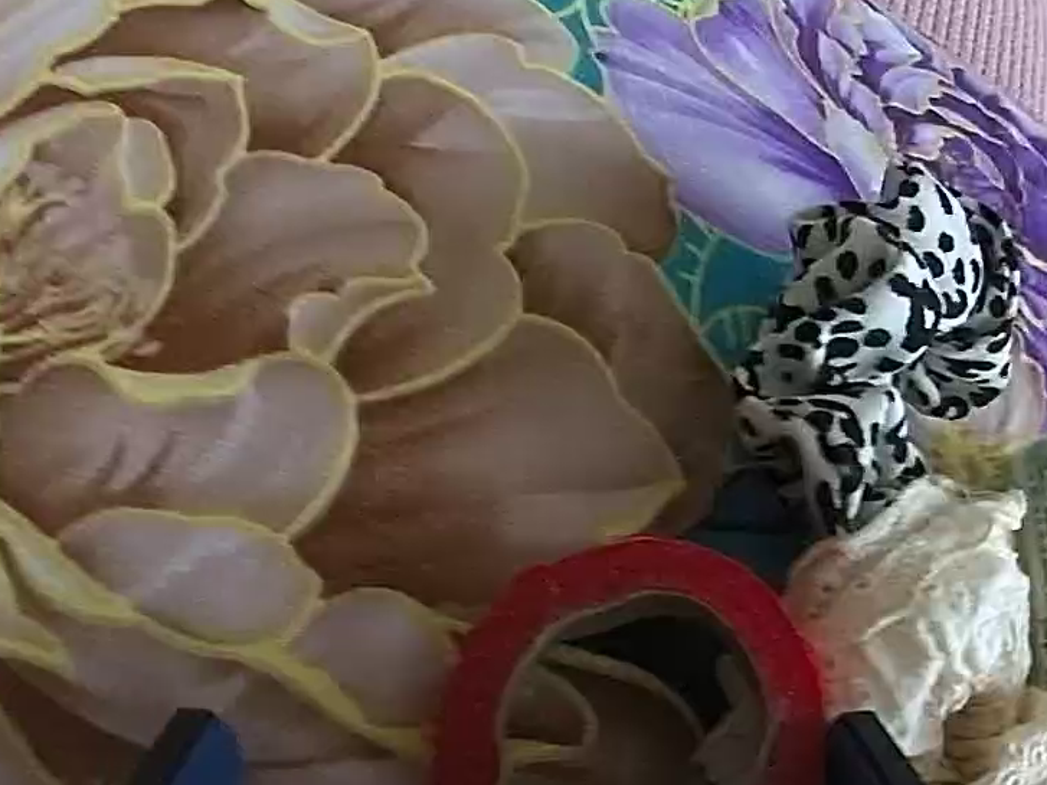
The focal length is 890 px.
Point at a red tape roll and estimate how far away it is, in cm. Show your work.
Location: (575, 588)
Opposite edges: (433, 782), (823, 704)
Apparent size = sqrt((823 - 433)**2 + (782 - 704)**2) = 398 px
Real size ~ 5.3 cm
Depth = focal length * real size / apparent size = 890 * 5.3 / 398 = 11.9 cm
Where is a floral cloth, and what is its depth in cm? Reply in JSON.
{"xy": [55, 236], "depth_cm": 13.4}
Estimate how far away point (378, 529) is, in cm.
13.4
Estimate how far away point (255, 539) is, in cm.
12.8
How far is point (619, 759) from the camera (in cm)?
13.2
